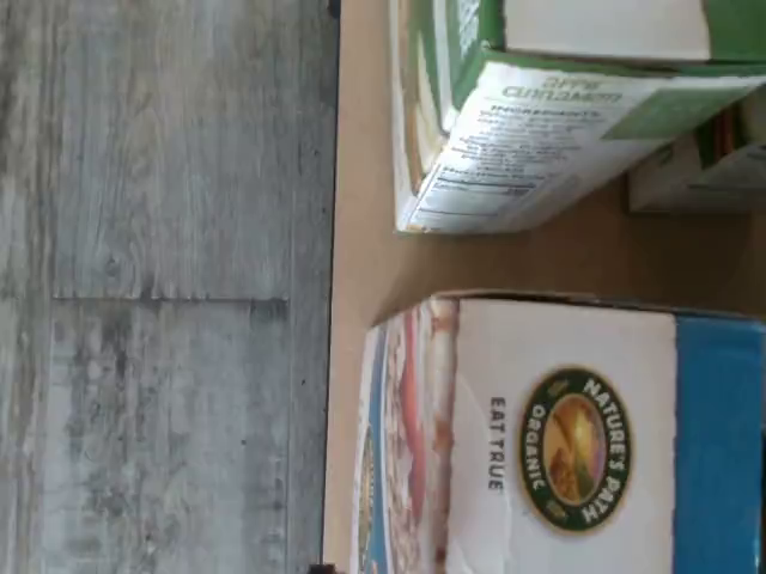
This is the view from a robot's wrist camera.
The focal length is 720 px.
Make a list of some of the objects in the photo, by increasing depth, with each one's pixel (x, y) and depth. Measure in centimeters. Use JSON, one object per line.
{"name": "white and blue box", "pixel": [497, 434], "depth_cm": 13.2}
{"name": "green and white box", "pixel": [506, 114], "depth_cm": 16.9}
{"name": "green and white box", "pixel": [721, 165], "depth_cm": 26.1}

